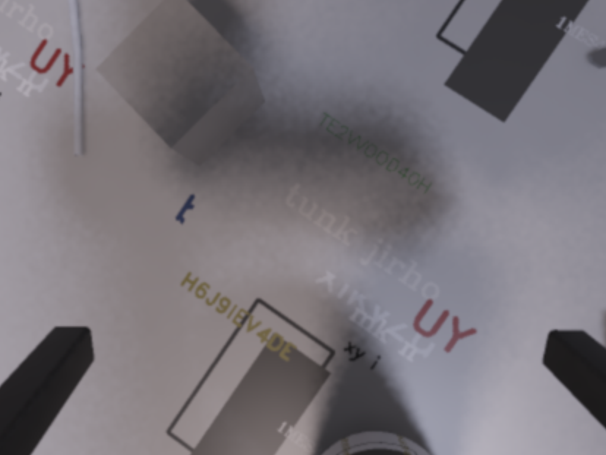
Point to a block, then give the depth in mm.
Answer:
(183,79), 142 mm

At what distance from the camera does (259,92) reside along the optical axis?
0.16 metres

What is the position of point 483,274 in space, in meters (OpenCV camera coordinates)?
(0.067, 0.017, 0.174)

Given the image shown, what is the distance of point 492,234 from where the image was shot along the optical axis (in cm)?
17.4

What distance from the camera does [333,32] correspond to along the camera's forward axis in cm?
17.7

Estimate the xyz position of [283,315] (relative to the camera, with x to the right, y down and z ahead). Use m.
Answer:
(-0.008, 0.034, 0.175)

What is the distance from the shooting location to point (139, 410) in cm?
17.6

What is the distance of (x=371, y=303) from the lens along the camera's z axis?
0.17m

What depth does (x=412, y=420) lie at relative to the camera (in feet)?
0.57

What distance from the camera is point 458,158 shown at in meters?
0.17

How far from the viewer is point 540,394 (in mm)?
172
